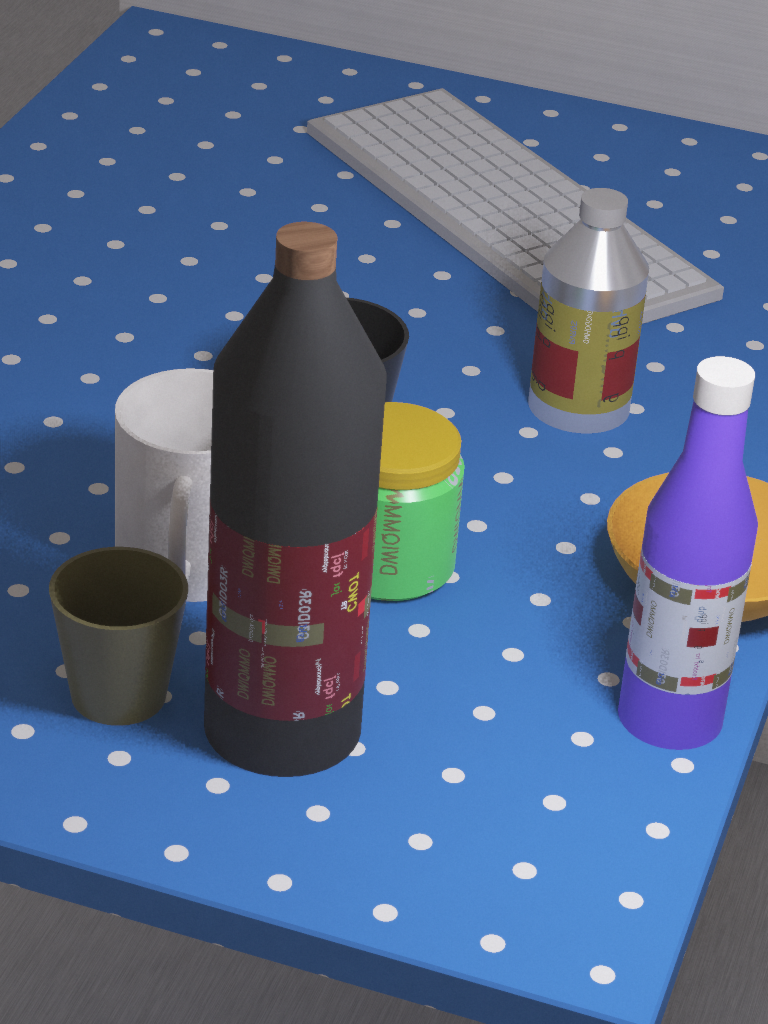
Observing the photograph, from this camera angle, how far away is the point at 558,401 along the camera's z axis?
1689 millimetres

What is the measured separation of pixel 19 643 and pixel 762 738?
1.094m

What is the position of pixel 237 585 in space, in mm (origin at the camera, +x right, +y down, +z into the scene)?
(-76, 38, 1335)

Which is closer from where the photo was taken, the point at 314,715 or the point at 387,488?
the point at 314,715

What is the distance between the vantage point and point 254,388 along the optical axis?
4.161 feet

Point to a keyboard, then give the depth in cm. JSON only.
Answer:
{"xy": [488, 194], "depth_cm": 192.7}

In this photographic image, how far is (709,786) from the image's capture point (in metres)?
1.413

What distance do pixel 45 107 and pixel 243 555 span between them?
2.687ft

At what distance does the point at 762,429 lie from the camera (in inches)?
67.50

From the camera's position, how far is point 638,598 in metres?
1.405

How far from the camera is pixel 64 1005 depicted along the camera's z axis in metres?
2.115

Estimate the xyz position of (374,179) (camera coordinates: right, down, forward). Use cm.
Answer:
(-0.7, -25.4, 195.8)

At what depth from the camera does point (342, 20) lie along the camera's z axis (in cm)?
214.7

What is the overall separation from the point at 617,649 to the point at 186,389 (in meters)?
0.300

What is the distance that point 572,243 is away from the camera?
5.390 feet

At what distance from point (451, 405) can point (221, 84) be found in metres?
0.499

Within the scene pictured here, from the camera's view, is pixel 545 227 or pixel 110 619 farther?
pixel 545 227

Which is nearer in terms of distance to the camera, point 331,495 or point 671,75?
point 331,495
